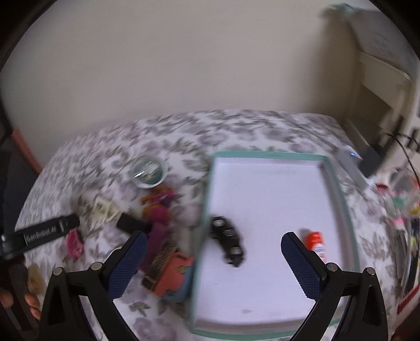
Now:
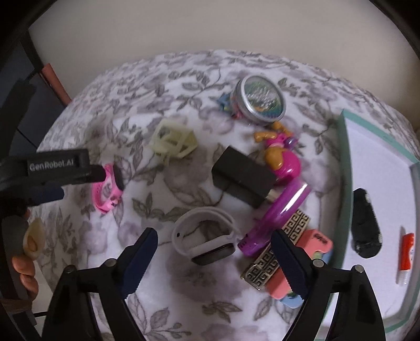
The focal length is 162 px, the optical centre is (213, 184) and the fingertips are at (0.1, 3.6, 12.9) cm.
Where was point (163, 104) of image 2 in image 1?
[101, 182]
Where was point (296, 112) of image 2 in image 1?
[181, 168]
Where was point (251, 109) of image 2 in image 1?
[140, 182]
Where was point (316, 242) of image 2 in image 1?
[178, 260]
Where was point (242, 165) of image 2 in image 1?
[129, 222]
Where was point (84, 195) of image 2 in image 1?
[62, 250]
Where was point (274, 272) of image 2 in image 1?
[156, 279]
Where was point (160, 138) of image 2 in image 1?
[99, 210]
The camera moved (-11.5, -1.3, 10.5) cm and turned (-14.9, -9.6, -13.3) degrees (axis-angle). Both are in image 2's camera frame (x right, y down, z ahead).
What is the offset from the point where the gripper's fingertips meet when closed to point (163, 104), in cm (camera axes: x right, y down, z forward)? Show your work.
In image 1: (101, 182)
Lens distortion: too large to triangulate
Depth by eye ≈ 24.8 cm
Right of the camera ≈ -8.7 cm
Down from the camera ≈ -14.1 cm
Offset = (right, down, depth) - fingertips = (-8.7, -14.1, 24.8) - (0.1, 3.6, 12.9) = (-8.8, -17.7, 11.9) cm
Between the fingers? no
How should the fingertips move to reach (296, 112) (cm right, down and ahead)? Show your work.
In image 1: (181, 168)
Lens distortion: too large to triangulate
Depth by eye ≈ 20.1 cm
Right of the camera ≈ 12.4 cm
Down from the camera ≈ -10.8 cm
Offset = (right, down, depth) - fingertips = (12.4, -10.8, 20.1) - (0.1, 3.6, 12.9) = (12.3, -14.4, 7.2) cm
Between the fingers? no
